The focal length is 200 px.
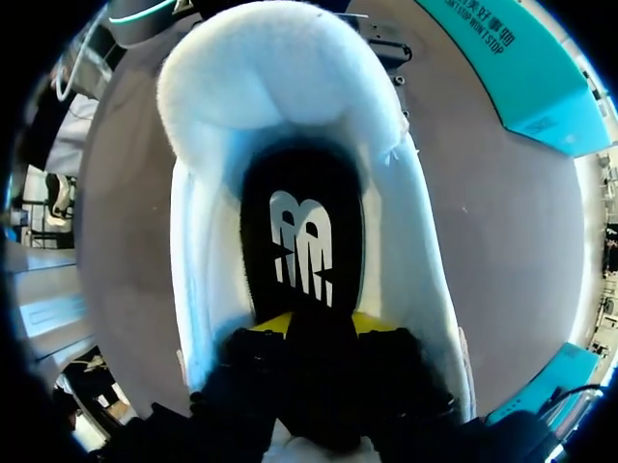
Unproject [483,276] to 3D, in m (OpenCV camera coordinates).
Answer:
(0.140, 0.034, 0.135)

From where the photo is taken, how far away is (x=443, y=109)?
0.436 feet

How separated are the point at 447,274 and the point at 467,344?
0.083m

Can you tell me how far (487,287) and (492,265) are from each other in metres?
0.021

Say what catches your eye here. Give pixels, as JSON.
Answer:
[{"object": "insole", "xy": [263, 189]}]

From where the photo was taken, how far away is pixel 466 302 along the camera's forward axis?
5.31 inches

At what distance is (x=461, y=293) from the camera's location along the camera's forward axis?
0.135 metres

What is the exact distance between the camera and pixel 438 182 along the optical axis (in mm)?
134

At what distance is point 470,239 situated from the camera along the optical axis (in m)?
0.134

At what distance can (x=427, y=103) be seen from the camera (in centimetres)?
13.3

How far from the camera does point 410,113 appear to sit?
0.133m

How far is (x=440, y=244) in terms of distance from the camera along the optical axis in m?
0.135

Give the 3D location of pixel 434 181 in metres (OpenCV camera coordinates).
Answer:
(0.084, -0.042, 0.134)

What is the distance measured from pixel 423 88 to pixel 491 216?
13.2 cm

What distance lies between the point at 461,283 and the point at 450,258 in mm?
25
